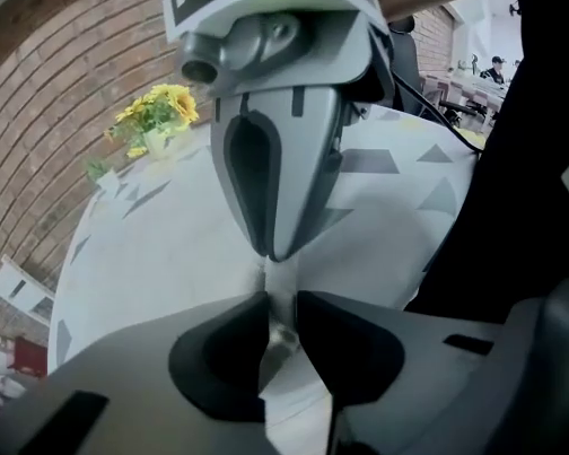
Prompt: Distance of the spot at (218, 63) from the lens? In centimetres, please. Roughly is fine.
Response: 7 cm

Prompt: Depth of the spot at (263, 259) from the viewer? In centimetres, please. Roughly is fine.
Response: 15 cm

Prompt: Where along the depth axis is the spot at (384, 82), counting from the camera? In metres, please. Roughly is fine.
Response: 0.07 m

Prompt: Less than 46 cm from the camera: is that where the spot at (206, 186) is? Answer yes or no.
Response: yes

